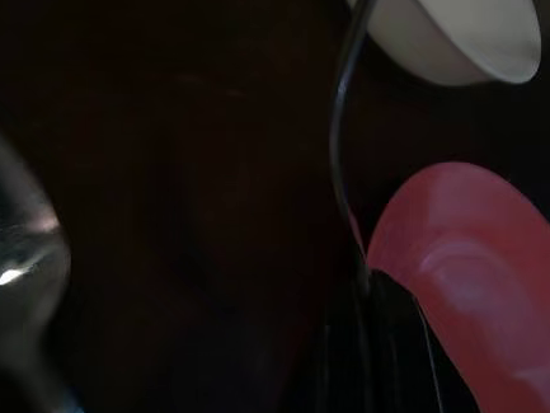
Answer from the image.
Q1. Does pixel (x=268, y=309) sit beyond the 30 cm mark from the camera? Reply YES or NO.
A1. NO.

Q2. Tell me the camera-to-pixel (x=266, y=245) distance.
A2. Approx. 18.6 cm.

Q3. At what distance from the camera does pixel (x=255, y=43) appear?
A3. Approx. 22.0 cm.

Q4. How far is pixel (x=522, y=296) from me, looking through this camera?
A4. Approx. 25.5 cm.

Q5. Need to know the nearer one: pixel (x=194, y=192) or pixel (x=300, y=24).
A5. Pixel (x=194, y=192).

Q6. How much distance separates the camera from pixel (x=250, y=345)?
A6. Approx. 16.7 cm.

